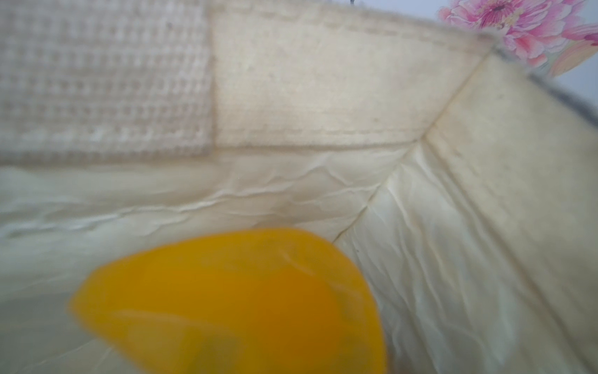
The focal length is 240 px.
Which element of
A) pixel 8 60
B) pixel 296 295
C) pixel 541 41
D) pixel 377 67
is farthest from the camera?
pixel 541 41

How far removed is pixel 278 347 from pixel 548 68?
0.374 metres

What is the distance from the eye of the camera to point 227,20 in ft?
0.189

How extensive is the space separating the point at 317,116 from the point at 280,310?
86 millimetres

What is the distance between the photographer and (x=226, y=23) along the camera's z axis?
0.058 meters

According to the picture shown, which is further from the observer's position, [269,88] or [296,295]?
[296,295]

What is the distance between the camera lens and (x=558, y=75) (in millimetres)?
270

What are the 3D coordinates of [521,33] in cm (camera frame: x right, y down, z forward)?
(24.0, -15.5, 26.8)

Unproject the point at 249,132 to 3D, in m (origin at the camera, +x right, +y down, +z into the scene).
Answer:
(-0.013, -0.013, 0.061)

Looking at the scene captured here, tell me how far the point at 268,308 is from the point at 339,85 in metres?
0.095

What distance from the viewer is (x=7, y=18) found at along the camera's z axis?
37 millimetres

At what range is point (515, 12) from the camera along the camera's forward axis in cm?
26.3

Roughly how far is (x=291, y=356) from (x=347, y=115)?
85mm

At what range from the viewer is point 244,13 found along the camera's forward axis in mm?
50

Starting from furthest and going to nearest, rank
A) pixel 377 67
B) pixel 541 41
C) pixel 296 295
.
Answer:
pixel 541 41 > pixel 296 295 > pixel 377 67

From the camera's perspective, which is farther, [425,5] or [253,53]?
[425,5]

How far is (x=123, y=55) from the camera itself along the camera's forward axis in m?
0.043

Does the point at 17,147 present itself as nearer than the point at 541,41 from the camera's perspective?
Yes

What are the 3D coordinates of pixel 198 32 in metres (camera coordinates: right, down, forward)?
(-0.021, -0.030, 0.046)

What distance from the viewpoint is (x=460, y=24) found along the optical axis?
11.21 inches

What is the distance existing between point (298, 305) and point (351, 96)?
0.090m

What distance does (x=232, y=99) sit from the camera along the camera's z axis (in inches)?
2.16

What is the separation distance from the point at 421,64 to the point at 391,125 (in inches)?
0.66
